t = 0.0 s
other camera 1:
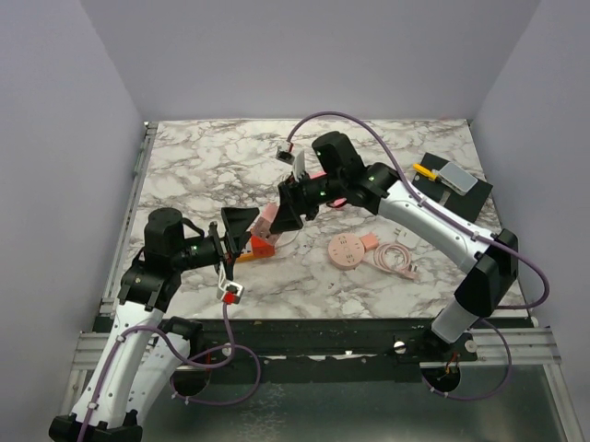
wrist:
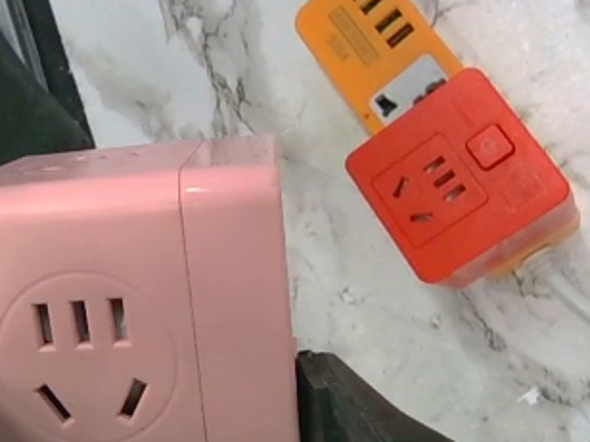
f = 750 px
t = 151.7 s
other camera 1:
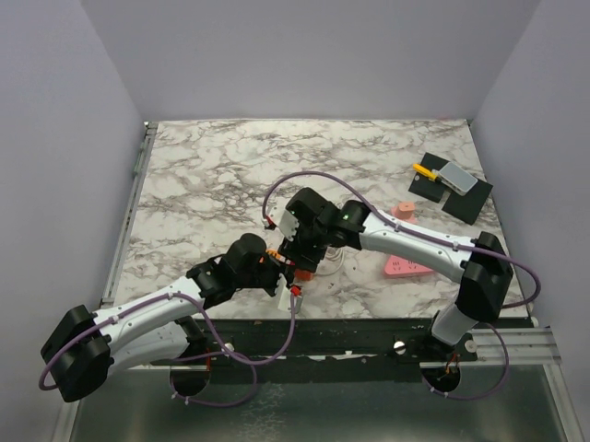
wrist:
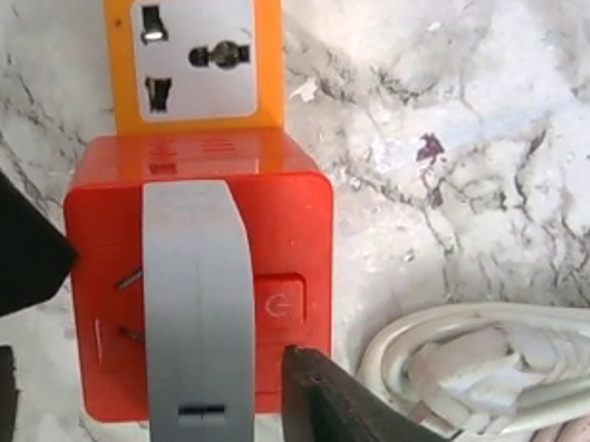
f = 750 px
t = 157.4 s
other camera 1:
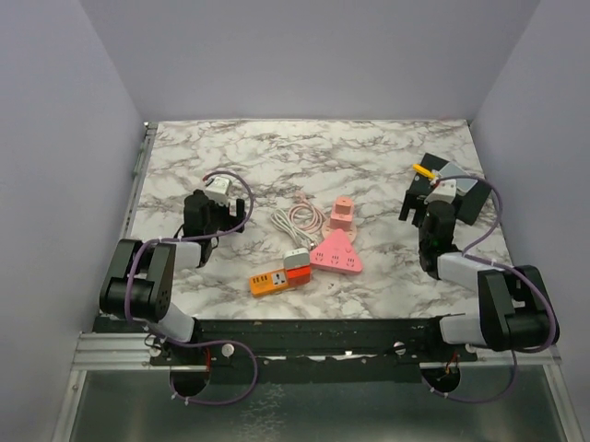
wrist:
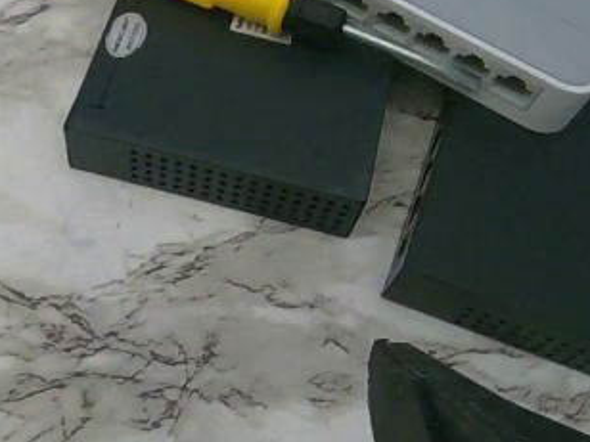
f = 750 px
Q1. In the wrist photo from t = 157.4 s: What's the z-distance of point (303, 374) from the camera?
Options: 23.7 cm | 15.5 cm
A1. 23.7 cm

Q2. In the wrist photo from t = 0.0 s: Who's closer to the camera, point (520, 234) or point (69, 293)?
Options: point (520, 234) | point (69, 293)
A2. point (69, 293)

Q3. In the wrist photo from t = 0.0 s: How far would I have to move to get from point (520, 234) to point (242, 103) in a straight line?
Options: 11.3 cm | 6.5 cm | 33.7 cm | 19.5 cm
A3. 19.5 cm

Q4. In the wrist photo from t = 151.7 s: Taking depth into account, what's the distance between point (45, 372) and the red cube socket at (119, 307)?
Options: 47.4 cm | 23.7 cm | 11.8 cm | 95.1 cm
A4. 11.8 cm

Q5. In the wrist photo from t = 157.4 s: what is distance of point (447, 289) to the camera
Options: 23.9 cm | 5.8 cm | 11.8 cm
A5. 23.9 cm

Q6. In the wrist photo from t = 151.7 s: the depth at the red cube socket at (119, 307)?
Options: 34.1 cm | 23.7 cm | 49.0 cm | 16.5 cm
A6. 16.5 cm

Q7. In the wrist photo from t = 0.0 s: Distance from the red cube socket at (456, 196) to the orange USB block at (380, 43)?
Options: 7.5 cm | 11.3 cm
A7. 11.3 cm

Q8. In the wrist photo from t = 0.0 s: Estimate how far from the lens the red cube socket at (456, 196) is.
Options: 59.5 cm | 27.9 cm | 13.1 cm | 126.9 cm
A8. 27.9 cm

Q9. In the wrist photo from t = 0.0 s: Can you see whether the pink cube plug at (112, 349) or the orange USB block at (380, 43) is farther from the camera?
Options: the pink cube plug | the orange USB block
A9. the orange USB block

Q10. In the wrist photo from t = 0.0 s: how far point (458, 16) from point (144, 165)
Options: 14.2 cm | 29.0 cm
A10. 29.0 cm

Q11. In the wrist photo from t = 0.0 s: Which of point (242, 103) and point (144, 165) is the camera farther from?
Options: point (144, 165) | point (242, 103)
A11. point (242, 103)

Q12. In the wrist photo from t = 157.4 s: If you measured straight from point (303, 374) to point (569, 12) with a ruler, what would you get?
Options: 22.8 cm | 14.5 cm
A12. 14.5 cm

